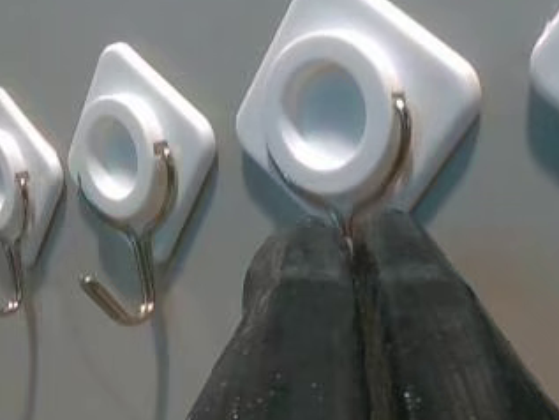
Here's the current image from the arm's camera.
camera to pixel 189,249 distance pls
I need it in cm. 15.4 cm or so.
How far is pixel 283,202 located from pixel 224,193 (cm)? approx 1.6 cm
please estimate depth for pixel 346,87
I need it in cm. I'd say 11.8 cm.
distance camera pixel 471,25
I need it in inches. The camera is 4.2 in from pixel 471,25.
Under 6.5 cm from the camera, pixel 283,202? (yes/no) No
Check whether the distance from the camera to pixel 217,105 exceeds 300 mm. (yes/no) No
